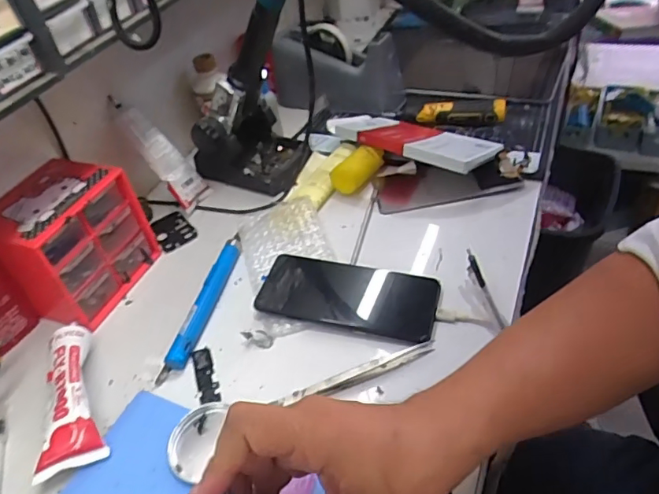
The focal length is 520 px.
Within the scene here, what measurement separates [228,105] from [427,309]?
34.3 cm

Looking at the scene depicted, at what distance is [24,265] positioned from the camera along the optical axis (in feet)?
1.539

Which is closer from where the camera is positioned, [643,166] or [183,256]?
[183,256]

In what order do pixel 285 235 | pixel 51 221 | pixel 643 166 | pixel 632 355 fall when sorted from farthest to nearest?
pixel 643 166
pixel 285 235
pixel 51 221
pixel 632 355

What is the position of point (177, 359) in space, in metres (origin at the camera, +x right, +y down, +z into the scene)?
(-0.138, 0.103, 0.472)

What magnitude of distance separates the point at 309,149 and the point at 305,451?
0.496 metres

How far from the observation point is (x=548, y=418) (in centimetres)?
33.8

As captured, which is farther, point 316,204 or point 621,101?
point 621,101

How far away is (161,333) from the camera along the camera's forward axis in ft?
1.695

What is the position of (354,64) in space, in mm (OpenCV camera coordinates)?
(36, -263, 756)

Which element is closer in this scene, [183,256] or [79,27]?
[79,27]

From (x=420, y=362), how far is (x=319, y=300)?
4.34 inches

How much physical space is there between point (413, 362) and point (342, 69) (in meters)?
0.480

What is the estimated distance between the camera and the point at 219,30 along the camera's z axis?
807 mm

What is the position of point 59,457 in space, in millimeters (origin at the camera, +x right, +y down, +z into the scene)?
(-211, 165, 404)

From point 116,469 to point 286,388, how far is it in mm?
145

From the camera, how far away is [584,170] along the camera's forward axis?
4.423 feet

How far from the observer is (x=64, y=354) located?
46.0cm

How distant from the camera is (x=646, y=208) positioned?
4.808ft

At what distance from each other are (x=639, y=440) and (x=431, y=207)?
13.36 inches

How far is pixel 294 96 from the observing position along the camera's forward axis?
2.678ft

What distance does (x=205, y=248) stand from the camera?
597 millimetres

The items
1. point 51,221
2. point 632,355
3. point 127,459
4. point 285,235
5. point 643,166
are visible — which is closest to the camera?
point 632,355
